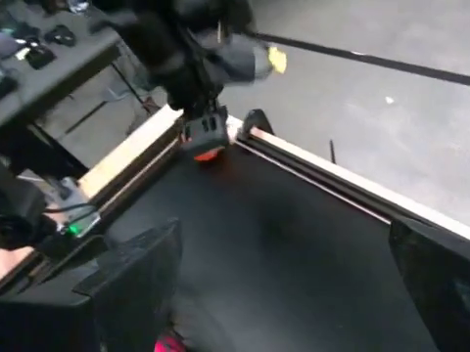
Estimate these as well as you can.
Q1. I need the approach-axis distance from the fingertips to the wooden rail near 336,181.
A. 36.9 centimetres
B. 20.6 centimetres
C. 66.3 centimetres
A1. A.

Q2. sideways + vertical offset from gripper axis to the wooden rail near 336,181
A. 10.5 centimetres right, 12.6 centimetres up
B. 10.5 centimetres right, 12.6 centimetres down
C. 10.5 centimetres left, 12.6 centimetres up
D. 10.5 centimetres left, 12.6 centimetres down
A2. B.

